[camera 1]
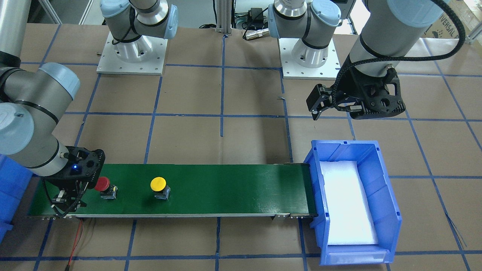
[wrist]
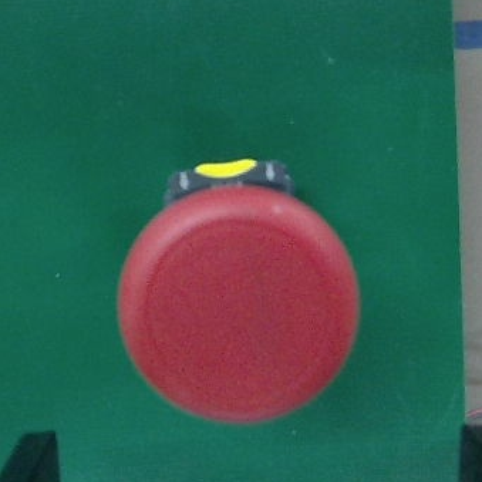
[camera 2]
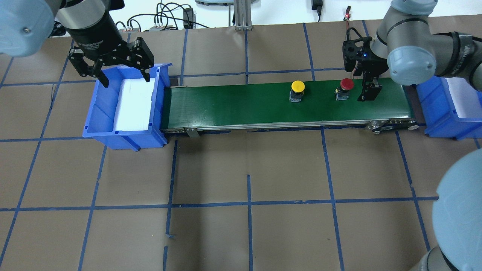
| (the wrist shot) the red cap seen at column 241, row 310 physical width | 5.2 cm. |
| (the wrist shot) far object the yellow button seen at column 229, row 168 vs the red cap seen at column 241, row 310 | The yellow button. |
